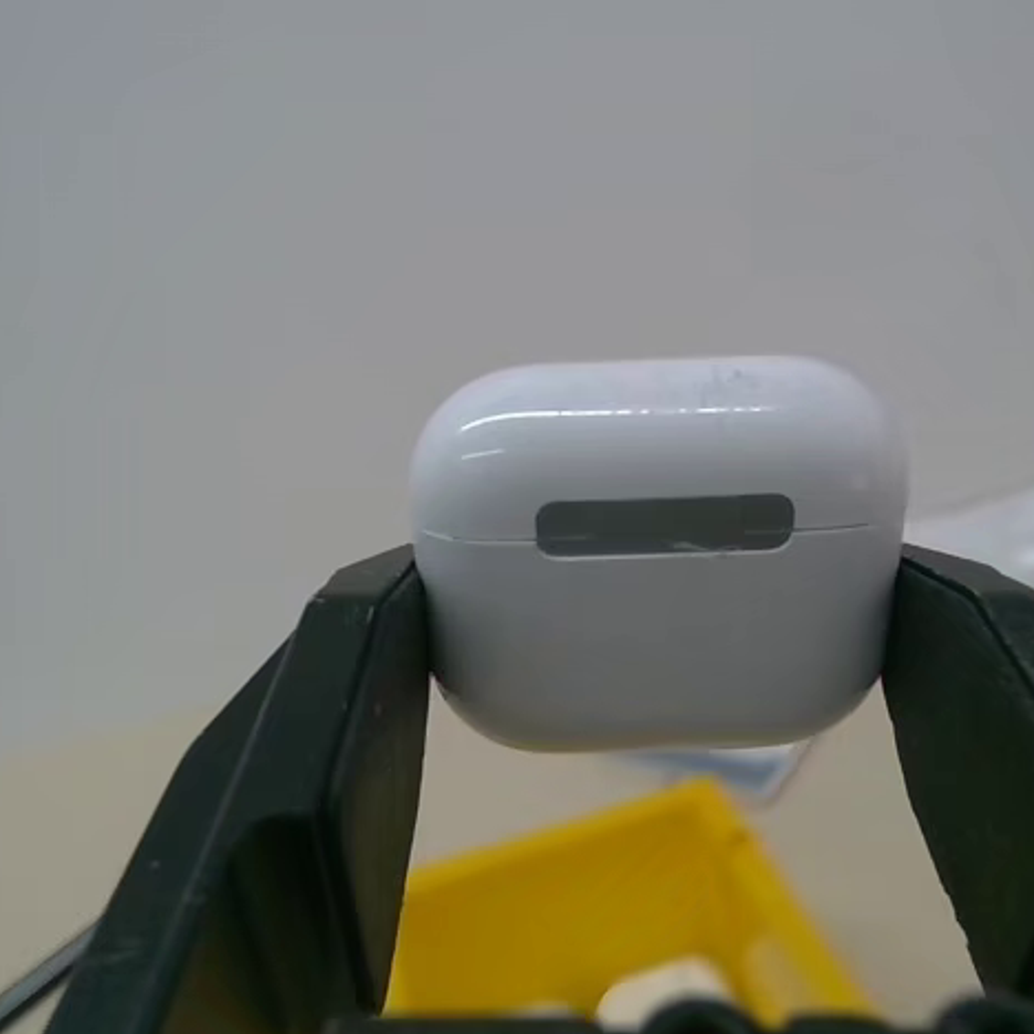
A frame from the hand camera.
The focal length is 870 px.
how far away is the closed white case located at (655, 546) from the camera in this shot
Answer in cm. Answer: 8.5
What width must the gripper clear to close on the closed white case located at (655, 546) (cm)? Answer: 4.7
